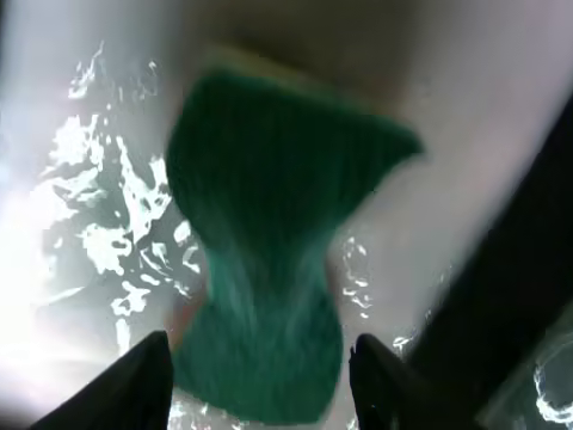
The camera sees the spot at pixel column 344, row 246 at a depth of 14.4 cm.
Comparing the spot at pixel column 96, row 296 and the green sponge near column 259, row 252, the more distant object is the spot at pixel column 96, row 296.
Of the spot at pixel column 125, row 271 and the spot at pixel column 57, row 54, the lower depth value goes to the spot at pixel column 57, row 54.
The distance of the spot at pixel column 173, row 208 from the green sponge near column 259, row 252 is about 4.1 cm.
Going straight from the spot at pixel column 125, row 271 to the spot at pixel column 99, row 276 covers 1.0 cm.
